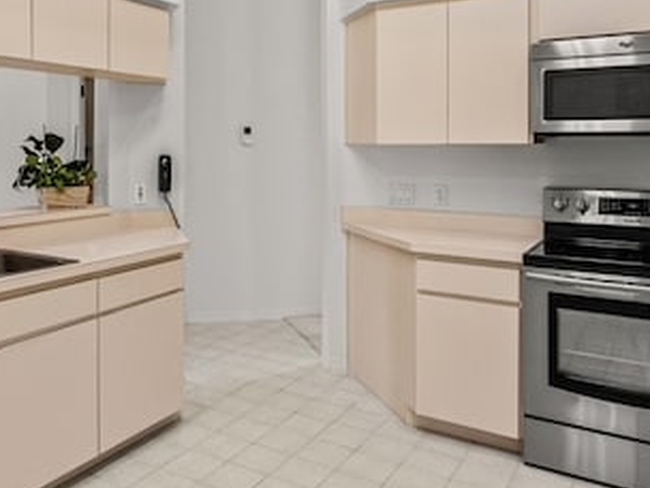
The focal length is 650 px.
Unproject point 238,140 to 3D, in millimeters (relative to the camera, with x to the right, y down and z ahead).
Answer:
(-672, -799, 4878)

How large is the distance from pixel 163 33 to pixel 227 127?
151cm

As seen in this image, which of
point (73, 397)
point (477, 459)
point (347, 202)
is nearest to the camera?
point (73, 397)

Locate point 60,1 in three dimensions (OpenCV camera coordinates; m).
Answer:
(-1.20, -1.10, 2.70)

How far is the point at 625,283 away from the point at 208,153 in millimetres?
2957

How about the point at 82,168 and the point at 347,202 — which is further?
the point at 347,202

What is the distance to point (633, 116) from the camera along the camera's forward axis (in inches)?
115

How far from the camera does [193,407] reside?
3367mm

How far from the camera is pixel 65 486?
2.50 metres

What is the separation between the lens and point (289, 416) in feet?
11.0

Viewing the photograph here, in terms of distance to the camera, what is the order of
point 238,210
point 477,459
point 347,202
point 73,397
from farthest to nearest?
point 238,210 → point 347,202 → point 477,459 → point 73,397

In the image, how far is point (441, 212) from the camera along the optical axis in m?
3.71

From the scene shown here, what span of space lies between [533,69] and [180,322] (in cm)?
199

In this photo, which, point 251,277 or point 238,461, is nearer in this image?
point 238,461

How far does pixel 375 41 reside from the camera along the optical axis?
11.2ft

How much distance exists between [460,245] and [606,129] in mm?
768

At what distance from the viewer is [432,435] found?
3261mm

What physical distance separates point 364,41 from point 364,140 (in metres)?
0.54

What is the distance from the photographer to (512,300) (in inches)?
118

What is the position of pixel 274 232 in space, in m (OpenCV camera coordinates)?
(-0.41, -0.10, 5.10)

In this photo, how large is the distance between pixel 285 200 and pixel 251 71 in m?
1.03

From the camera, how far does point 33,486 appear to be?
2289 mm
